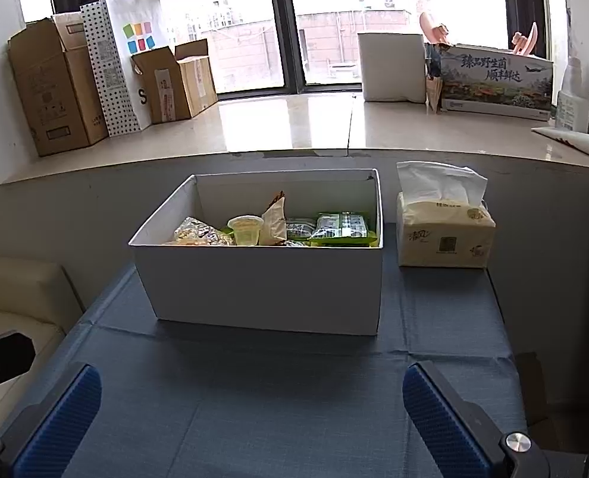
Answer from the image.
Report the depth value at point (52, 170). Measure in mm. I'd say 733 mm.
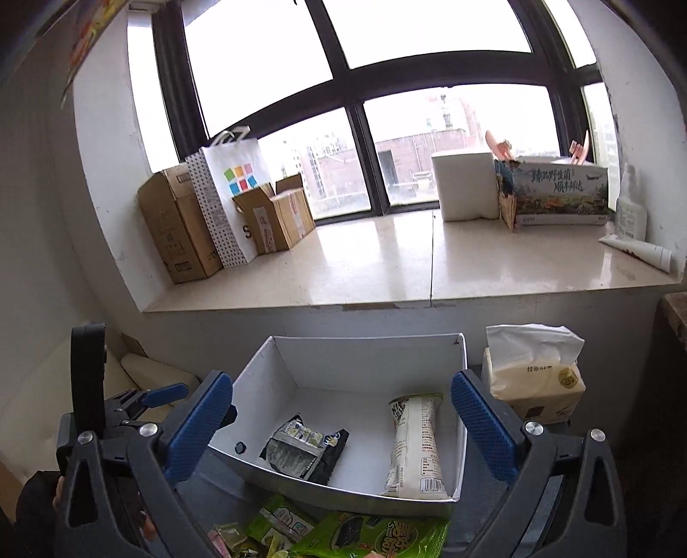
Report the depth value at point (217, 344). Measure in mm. I'd say 619 mm.
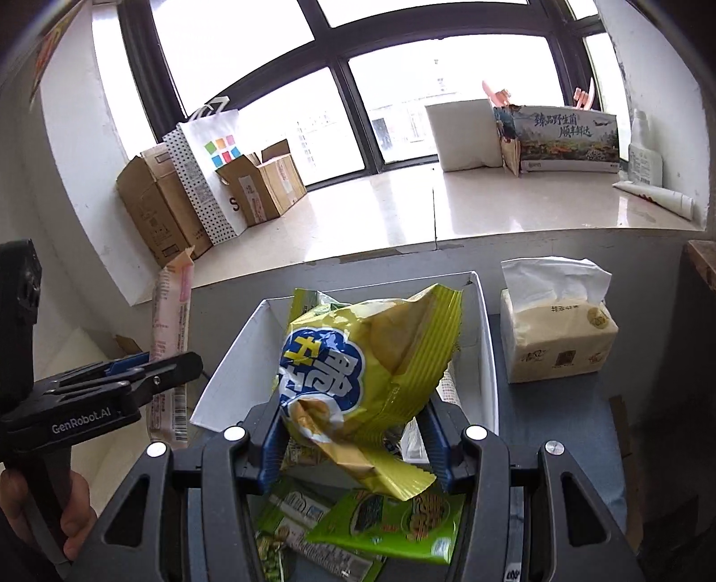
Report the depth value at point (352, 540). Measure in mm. I'd say 168 mm.
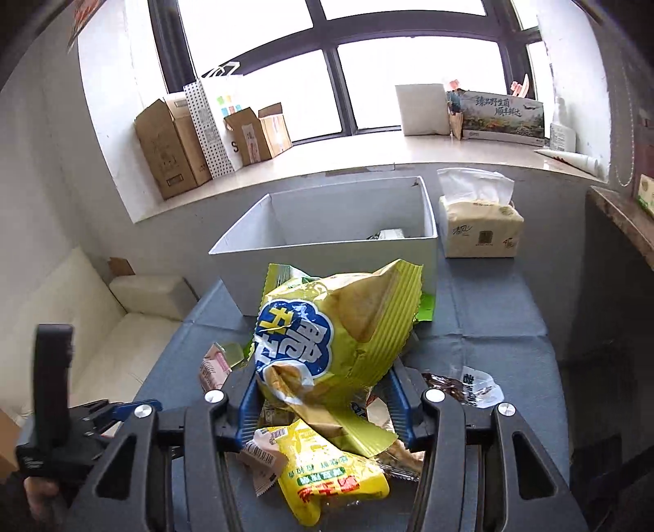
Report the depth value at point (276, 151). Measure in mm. I'd say 824 mm.
